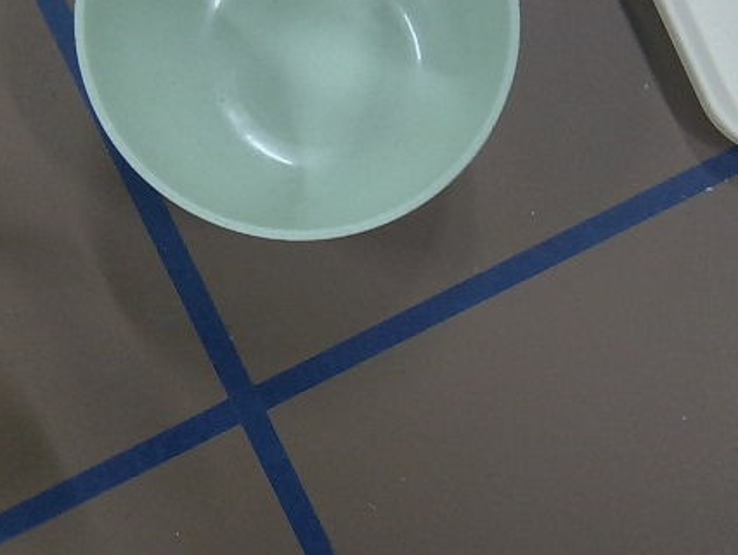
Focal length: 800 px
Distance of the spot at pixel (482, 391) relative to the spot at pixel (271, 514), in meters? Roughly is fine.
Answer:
Around 0.09 m
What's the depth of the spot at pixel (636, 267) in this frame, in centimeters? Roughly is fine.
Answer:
Around 30 cm
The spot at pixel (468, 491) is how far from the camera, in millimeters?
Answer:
Around 294 mm
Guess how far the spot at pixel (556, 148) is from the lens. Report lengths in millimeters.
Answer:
Around 299 mm
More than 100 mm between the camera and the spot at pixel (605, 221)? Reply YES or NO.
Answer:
YES
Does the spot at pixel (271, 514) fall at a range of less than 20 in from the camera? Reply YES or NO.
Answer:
YES
